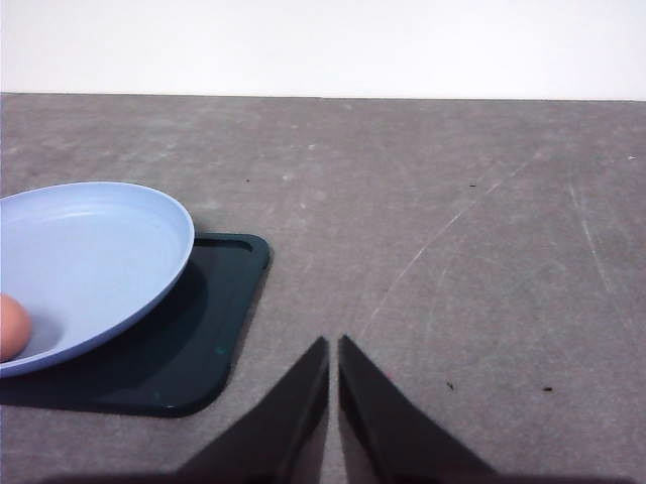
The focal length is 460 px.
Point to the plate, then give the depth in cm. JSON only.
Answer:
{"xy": [92, 253], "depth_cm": 34.4}

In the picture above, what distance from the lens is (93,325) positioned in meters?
0.284

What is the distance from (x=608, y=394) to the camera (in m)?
0.249

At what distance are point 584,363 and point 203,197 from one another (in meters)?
0.340

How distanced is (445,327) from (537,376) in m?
0.058

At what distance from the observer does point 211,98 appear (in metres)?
0.698

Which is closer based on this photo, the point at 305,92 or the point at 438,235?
the point at 438,235

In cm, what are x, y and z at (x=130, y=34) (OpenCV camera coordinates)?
(-29.5, -30.3, 67.4)

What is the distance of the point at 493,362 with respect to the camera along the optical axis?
10.56 inches

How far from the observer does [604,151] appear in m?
0.525

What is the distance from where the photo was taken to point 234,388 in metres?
0.253

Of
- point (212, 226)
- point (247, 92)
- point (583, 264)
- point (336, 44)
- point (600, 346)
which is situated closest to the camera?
point (600, 346)

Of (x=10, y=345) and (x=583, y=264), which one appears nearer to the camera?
(x=10, y=345)

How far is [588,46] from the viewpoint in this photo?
0.642 meters

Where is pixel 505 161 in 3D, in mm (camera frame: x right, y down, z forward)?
(190, -87, 501)

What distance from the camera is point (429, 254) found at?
358mm

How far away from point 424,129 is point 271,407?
548 mm

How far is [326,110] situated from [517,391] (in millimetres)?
493
